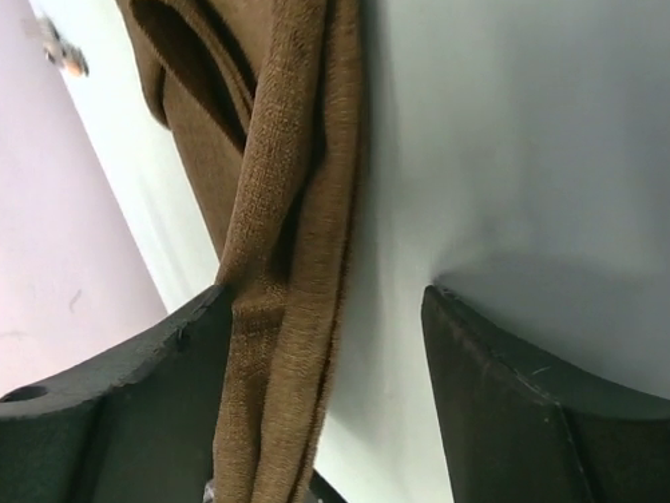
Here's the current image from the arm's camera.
Operator: What depth would a depth sensor at the camera report for the point at (x=487, y=252)?
Robot: Its depth is about 13.7 cm.
Operator: How much distance separates the camera from the point at (x=383, y=146)?
Robot: 15.4 cm from the camera.
Operator: Give the depth of the point at (x=106, y=268) relative to the camera.
Robot: Looks like 82.7 cm.
Operator: Now determine: the point at (x=181, y=197) or the point at (x=578, y=14), which is farther from the camera?
Robot: Looks like the point at (x=181, y=197).
Operator: Could you check if the point at (x=297, y=96) is closer to the camera than 19 cm?
Robot: Yes.
Operator: From the camera, how far is the point at (x=161, y=149)?
Robot: Looks like 38.4 cm.
